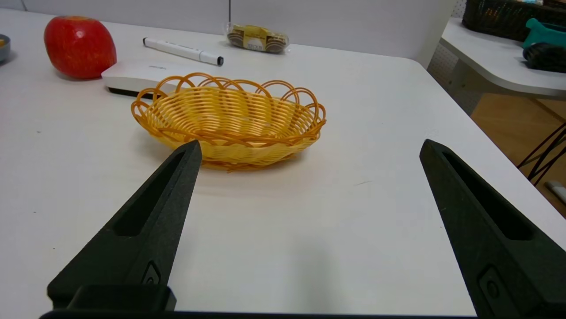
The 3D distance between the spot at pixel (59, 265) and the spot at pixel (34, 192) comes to 0.08 metres.
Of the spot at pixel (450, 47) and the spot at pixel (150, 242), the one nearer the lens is the spot at pixel (150, 242).
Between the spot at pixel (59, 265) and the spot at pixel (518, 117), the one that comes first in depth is the spot at pixel (59, 265).
